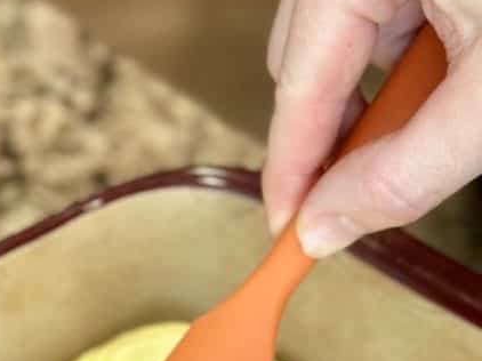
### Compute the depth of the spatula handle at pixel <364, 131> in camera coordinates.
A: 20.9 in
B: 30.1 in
A

